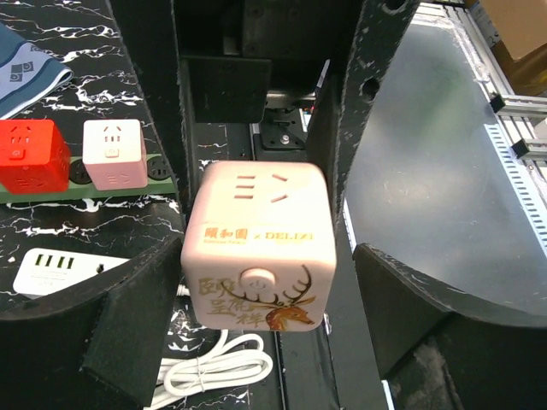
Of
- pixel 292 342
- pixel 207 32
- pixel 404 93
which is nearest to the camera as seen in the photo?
pixel 207 32

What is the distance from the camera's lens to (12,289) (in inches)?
14.30

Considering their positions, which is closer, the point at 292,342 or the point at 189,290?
the point at 189,290

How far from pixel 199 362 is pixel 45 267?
193mm

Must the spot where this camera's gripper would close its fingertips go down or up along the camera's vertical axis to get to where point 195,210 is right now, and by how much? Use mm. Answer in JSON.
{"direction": "up", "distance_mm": 18}

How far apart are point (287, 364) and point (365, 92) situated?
1.129 feet

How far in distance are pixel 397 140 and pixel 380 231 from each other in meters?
0.188

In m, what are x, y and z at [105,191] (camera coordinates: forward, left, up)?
(0.418, 0.214, 0.021)

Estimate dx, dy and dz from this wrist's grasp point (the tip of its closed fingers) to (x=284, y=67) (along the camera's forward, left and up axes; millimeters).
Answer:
(21, -7, 92)

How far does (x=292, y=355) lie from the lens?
39.5cm

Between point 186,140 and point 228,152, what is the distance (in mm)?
376

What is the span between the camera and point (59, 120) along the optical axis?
46.3cm

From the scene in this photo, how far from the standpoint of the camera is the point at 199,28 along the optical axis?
0.454 feet

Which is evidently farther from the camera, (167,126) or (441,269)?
(441,269)

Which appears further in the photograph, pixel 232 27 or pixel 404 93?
pixel 404 93

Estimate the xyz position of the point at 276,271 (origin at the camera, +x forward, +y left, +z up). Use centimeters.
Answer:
(11.8, -0.1, -2.2)

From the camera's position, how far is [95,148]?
35.8cm

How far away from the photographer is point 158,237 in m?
0.423

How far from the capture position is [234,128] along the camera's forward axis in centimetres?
52.7

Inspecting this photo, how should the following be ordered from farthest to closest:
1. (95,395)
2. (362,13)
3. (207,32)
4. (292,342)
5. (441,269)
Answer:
1. (441,269)
2. (292,342)
3. (207,32)
4. (362,13)
5. (95,395)

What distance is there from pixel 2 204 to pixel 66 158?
98 mm

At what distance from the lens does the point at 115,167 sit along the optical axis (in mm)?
366

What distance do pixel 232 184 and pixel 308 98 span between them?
0.080m

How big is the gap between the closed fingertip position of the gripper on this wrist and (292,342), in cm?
29.1

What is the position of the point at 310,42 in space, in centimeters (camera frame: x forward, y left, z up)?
(14.1, -1.5, 7.1)

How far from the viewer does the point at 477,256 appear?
51.3 cm

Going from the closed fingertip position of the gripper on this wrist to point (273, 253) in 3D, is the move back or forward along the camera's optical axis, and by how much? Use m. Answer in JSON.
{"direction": "back", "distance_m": 0.034}
